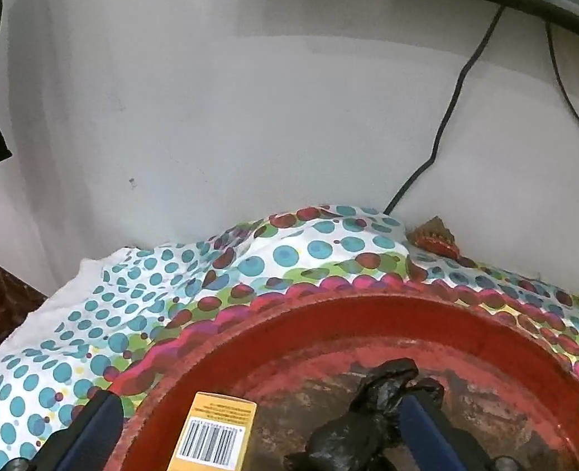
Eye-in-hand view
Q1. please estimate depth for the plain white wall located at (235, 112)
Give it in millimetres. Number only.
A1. 455

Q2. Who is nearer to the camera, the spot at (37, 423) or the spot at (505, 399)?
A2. spot at (505, 399)

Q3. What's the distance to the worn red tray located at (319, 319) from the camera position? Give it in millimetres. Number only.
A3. 236

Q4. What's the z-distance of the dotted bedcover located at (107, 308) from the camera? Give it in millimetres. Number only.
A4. 479

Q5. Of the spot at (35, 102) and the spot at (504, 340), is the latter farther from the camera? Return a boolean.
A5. False

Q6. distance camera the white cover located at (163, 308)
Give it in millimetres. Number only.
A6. 387

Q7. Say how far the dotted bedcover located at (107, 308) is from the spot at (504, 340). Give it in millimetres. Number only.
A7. 526

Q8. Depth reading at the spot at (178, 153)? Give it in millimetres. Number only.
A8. 520

